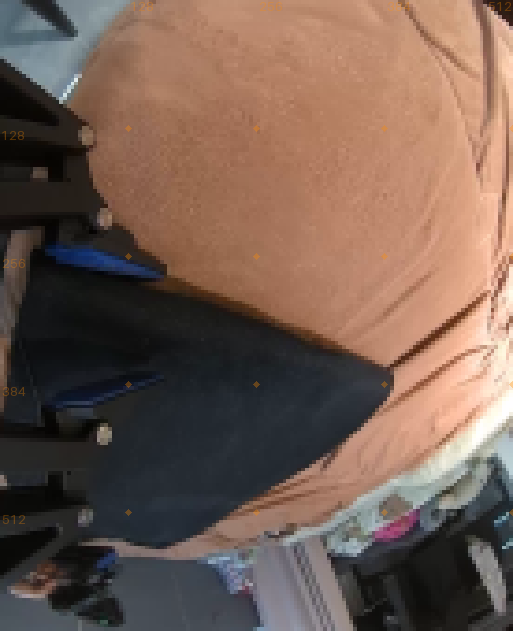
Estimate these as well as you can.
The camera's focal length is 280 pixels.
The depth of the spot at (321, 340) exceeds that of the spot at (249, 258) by 6.0 cm.
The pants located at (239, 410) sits 18.7 cm from the camera.
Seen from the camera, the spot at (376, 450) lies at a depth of 44.0 cm.
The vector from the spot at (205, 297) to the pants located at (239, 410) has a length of 8.9 cm.
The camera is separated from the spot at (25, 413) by 11.8 cm.
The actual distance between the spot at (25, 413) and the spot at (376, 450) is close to 51.5 cm.
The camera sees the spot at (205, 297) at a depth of 13.9 cm.
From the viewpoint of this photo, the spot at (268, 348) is 15.8 cm away.
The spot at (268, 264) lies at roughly 13.9 cm from the camera.
